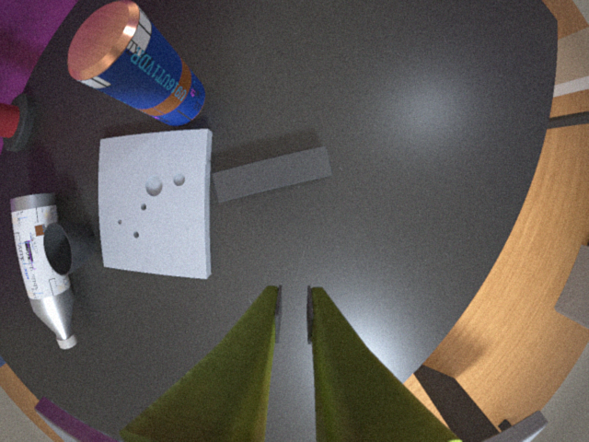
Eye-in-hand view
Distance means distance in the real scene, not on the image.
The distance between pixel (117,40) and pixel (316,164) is 17.0 cm.
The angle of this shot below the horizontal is 82°.
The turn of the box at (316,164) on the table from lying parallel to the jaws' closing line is 15°.
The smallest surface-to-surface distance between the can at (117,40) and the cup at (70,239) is 14.3 cm.
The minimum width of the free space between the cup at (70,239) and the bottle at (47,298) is 0.5 cm.
